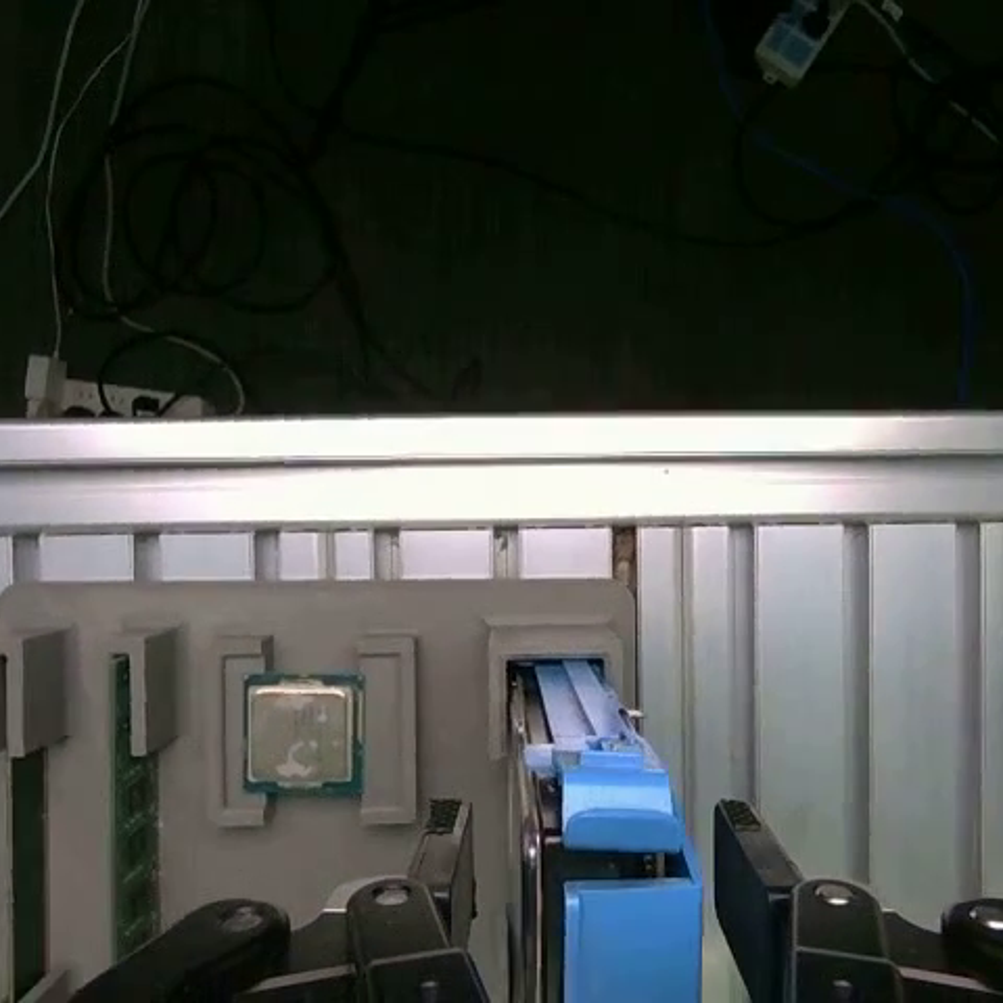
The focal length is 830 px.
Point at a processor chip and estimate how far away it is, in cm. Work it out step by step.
Location: (301, 734)
Endpoints: (243, 734), (360, 734)
Apparent size = 360 - 243 = 117 px
Actual size ≈ 3.6 cm
Depth = focal length × actual size / apparent size = 830 × 3.6 / 117 = 25.5 cm
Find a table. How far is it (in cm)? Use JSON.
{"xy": [926, 667], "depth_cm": 28.5}
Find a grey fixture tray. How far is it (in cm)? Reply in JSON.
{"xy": [446, 625], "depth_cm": 26.9}
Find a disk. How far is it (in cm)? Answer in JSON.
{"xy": [586, 721], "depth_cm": 17.8}
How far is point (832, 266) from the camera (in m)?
1.132
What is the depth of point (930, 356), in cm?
114.1
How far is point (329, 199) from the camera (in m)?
1.106
